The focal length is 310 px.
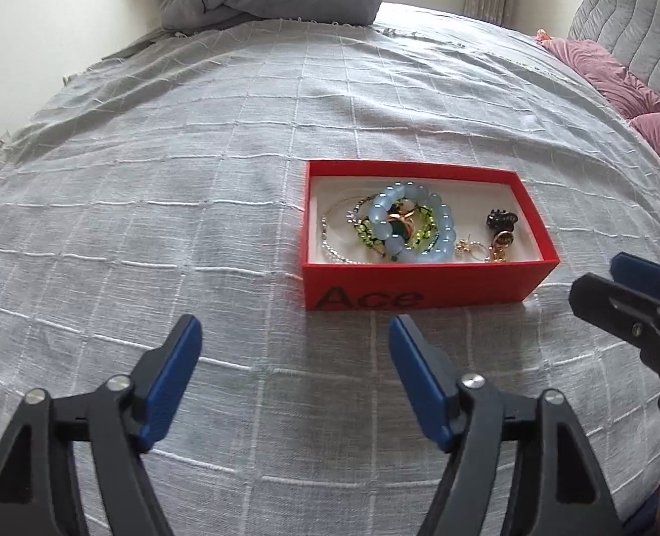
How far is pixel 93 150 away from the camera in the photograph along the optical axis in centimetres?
30.6

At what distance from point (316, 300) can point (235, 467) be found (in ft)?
0.393

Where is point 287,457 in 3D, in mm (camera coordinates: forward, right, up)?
(160, -22, -113)

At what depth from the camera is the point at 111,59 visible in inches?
20.54

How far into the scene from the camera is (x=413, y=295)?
19.9 cm

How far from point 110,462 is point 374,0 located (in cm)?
95.8

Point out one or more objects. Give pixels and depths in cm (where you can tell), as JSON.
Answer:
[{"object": "red box", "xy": [423, 285], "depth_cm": 18.8}, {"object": "pale blue bead bracelet", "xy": [408, 226]}, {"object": "grey checked bedspread", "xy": [155, 206], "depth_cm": 25.8}]

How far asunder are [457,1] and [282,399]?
2689 millimetres

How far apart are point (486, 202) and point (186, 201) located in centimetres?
26.2

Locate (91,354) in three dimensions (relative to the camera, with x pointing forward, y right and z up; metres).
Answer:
(0.176, -0.174, -0.070)

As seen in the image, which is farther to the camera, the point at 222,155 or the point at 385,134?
the point at 385,134

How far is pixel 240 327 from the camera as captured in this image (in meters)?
0.203

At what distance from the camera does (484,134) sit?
0.337 meters

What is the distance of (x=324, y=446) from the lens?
16.5cm

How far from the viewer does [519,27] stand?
154.1 centimetres

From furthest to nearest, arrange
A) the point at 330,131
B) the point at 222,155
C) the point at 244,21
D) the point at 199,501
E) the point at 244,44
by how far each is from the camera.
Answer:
the point at 244,21, the point at 244,44, the point at 330,131, the point at 222,155, the point at 199,501

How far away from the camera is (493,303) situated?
0.720 ft
